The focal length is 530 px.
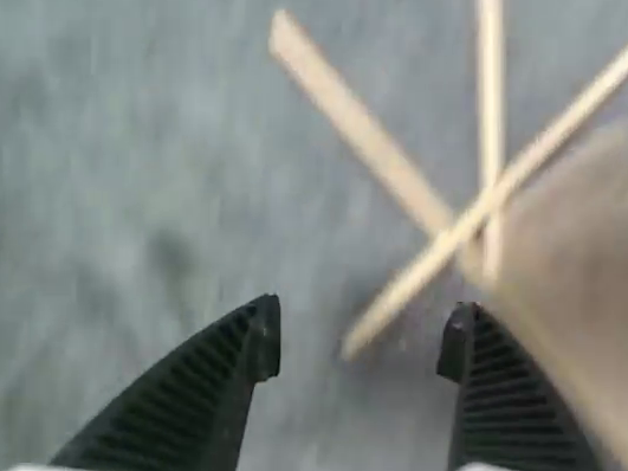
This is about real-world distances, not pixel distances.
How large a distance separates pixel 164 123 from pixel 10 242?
0.187 feet

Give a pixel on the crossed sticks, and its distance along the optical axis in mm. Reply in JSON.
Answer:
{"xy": [524, 167], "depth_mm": 168}

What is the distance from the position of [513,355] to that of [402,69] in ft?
0.332

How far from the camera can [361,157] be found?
0.551ft

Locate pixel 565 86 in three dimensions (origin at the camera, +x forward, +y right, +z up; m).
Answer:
(0.174, 0.083, 0.049)

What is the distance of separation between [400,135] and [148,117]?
3.10 inches

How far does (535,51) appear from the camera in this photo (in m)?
0.174

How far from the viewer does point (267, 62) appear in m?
0.168

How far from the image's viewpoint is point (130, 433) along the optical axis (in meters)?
0.087

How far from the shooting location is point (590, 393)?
0.164m

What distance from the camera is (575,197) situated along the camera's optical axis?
16.7 centimetres

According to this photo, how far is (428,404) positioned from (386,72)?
10.5 centimetres

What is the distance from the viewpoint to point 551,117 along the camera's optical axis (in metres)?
0.173

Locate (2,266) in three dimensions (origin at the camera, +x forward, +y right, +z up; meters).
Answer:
(0.159, -0.091, -0.009)

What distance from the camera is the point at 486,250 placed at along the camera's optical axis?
0.165 meters
